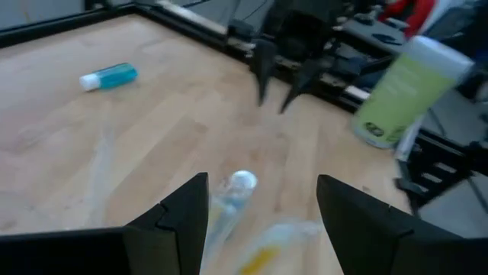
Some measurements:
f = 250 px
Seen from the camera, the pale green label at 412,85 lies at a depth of 45.7 cm.
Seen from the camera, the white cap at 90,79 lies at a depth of 37.8 cm.
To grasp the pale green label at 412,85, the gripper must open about 10.0 cm.
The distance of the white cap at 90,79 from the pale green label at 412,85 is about 55.7 cm.
